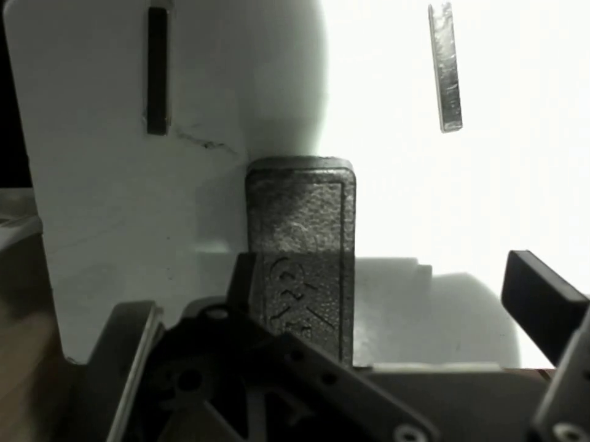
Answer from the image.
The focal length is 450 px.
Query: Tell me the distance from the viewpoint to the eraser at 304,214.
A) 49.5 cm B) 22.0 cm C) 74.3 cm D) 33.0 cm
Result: B
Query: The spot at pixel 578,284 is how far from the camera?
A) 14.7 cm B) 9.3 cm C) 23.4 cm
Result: C
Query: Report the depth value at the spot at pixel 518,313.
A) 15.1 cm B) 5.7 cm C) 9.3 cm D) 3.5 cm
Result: A
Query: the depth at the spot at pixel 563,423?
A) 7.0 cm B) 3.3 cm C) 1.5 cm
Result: A
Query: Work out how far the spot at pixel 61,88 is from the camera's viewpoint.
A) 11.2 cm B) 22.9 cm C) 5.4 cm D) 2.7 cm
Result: B
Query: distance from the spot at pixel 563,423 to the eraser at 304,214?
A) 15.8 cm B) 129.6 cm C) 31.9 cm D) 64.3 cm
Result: A
